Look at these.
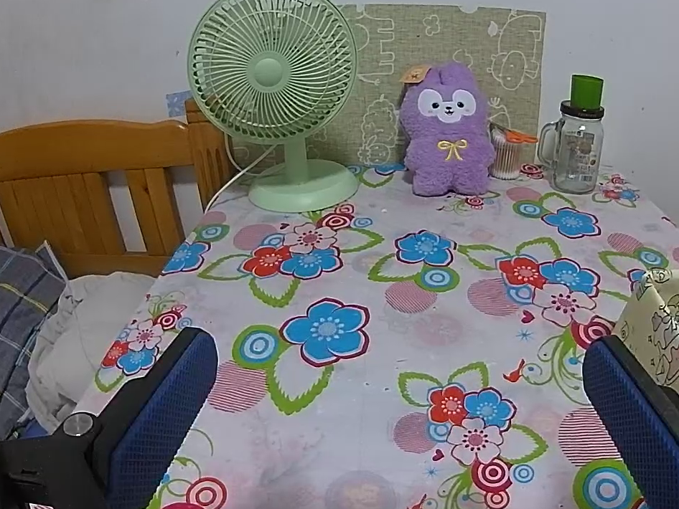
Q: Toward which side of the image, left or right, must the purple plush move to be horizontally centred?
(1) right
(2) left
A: (2)
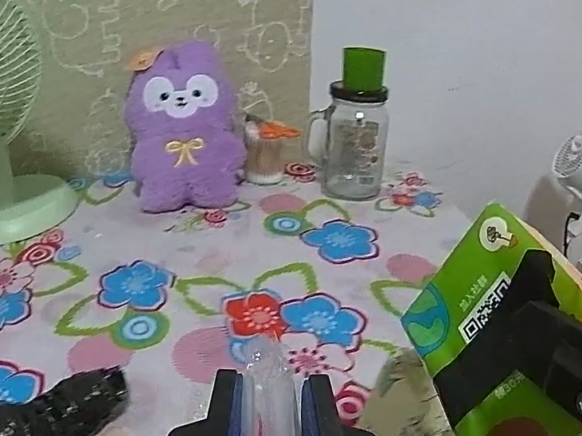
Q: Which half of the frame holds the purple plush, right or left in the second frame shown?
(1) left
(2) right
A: (1)
